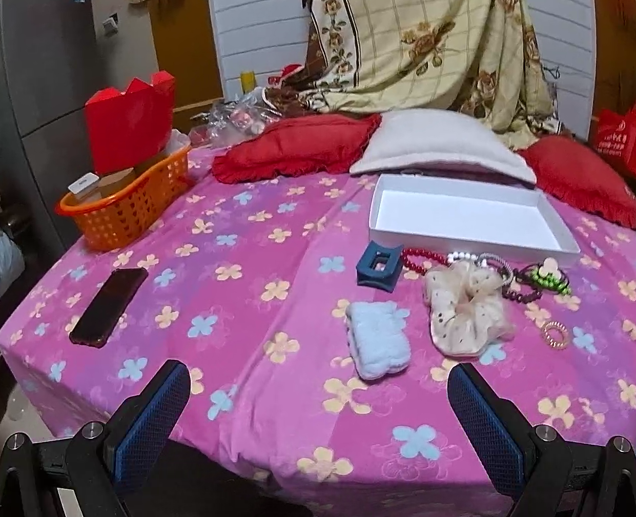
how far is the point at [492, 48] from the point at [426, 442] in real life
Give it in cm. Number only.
126.4
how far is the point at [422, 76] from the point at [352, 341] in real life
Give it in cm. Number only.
106.7
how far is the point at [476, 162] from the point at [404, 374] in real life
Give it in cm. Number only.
51.7
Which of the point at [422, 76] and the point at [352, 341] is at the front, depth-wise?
point at [352, 341]
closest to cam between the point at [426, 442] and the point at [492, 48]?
point at [426, 442]
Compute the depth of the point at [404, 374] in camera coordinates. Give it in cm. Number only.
28.4
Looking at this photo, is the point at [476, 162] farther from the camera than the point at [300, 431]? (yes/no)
Yes
